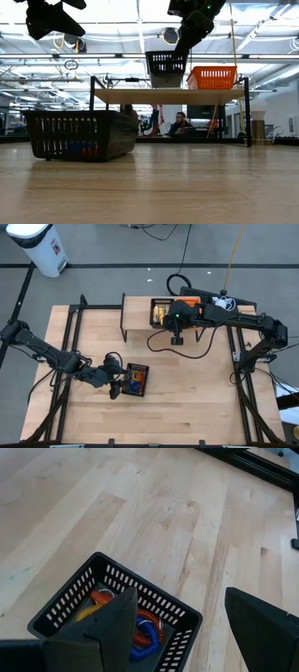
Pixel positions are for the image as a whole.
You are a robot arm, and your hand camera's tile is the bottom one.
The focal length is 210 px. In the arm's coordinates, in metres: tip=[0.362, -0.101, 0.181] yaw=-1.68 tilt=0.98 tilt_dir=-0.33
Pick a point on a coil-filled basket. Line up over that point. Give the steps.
Coil-filled basket: pixel (69, 614)
Spot straight below the gripper: (123, 654)
Offset right in the image ≈ -0.073 m
Offset up in the image ≈ 0.041 m
Image right, in the arm's axes = (cos(yaw), sin(yaw)) = (cos(-1.68), sin(-1.68)) = (-0.109, -0.994)
Image up, in the arm's axes = (-sin(yaw), cos(yaw)) = (0.994, -0.109)
Move = offset right · image right + offset up · image up = -0.073 · (-0.109, -0.994) + 0.041 · (0.994, -0.109) = (0.049, 0.068) m
Goal = tip + move = (0.362, -0.101) + (0.049, 0.068) = (0.411, -0.033) m
Distance to move = √(0.049² + 0.068²) = 0.084 m
Lined up already (within 0.02 m)? 0.084 ≥ 0.02, so no
